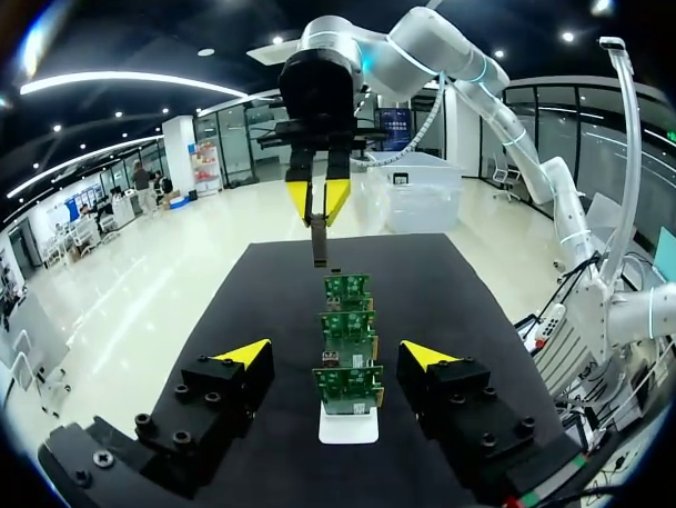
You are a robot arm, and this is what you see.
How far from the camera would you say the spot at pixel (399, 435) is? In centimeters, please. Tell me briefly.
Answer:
Depth: 24 centimeters.
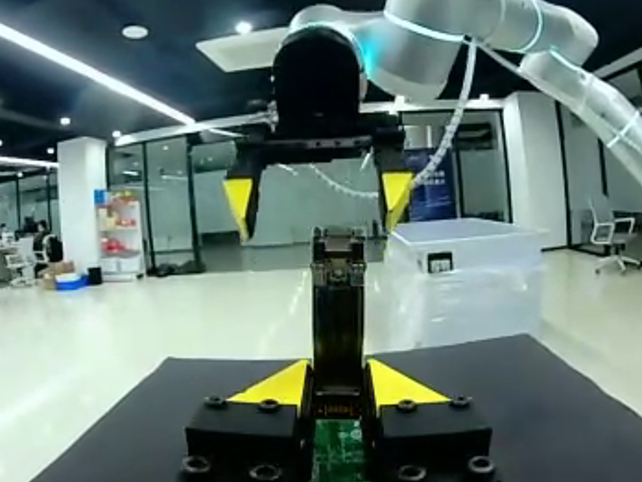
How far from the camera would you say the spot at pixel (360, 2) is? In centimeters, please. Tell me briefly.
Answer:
Depth: 288 centimeters.
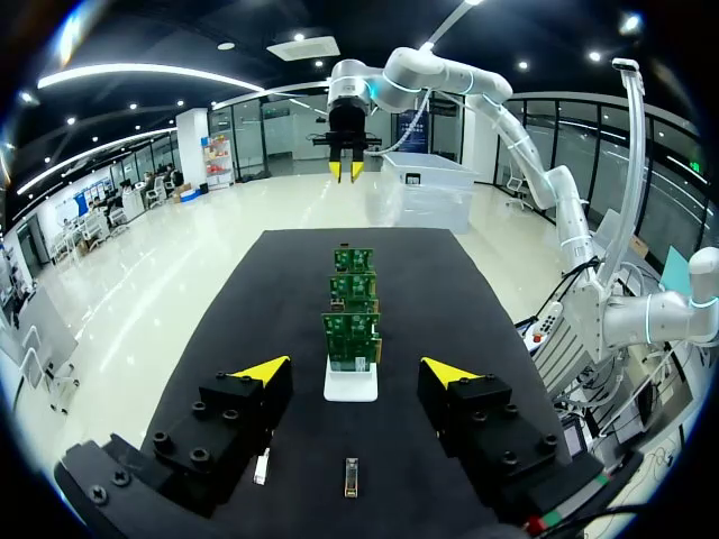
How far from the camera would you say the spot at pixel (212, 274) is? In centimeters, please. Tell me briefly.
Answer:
Depth: 200 centimeters.
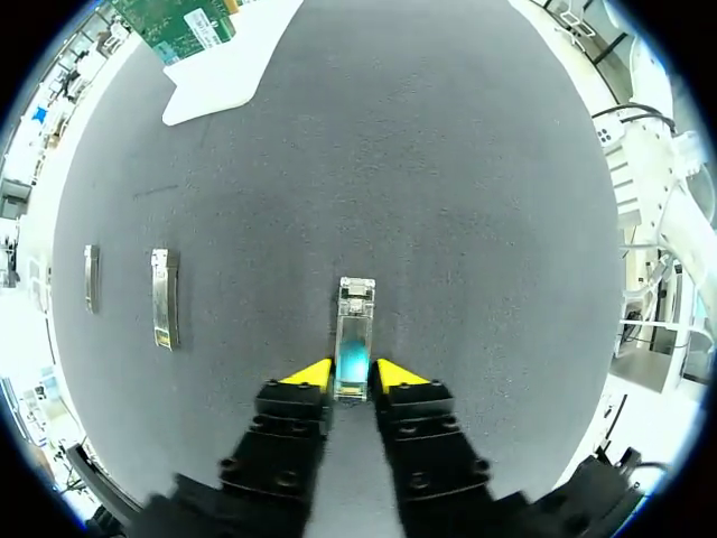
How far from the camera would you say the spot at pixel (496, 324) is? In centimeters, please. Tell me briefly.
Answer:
Depth: 10 centimeters.
